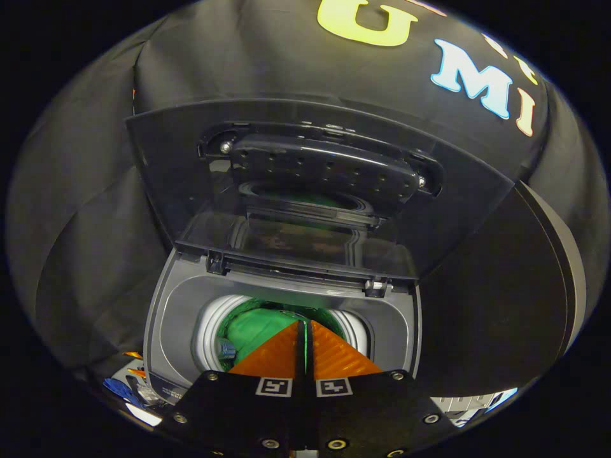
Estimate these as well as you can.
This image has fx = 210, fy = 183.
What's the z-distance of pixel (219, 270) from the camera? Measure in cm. 26.4
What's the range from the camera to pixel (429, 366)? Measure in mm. 212
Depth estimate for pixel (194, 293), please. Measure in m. 0.259
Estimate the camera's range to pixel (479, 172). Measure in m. 0.129
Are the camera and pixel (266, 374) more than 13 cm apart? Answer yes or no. No.
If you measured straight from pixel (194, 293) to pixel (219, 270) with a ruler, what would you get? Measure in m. 0.062
